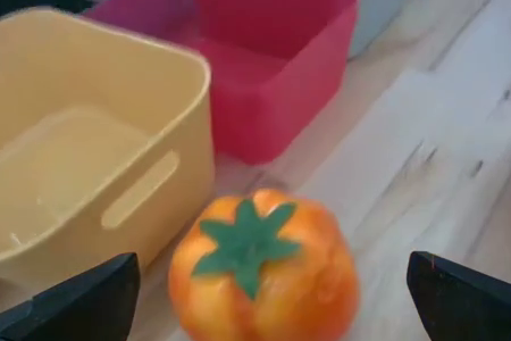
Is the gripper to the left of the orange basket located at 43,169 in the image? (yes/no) No
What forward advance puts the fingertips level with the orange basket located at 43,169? 17.1 cm
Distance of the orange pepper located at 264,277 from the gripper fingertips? 2.3 cm
